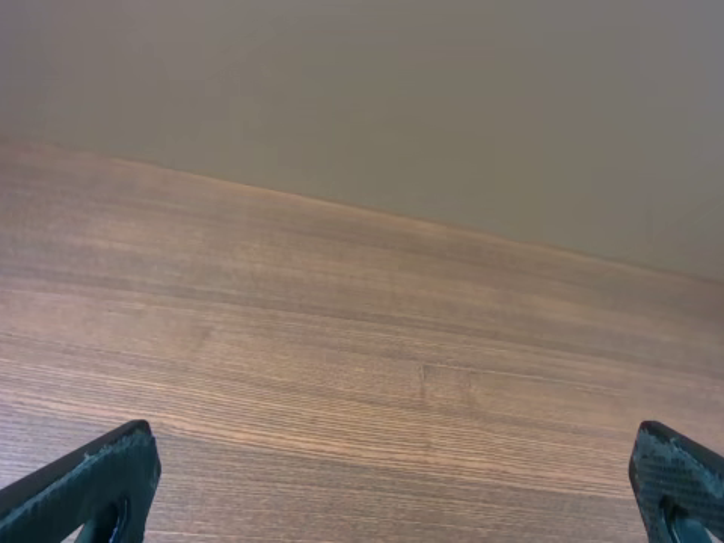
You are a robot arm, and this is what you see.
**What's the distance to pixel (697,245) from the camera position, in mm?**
622 mm

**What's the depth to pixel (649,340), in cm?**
48.1 cm

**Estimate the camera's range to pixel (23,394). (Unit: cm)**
29.1 cm

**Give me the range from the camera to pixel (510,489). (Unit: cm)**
29.4 cm

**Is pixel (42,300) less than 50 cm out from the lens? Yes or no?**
yes

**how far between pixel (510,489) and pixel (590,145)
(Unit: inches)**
16.9 in

